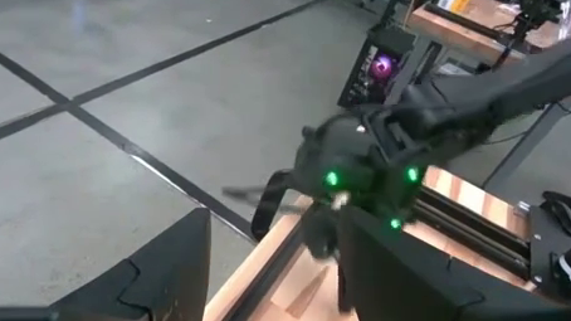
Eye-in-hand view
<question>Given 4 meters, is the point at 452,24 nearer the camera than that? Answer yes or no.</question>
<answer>Yes.</answer>
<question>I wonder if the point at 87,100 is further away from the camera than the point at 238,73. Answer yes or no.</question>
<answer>No.</answer>
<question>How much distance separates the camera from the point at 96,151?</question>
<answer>About 1.76 meters.</answer>
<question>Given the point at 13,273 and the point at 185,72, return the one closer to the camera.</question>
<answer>The point at 13,273.</answer>
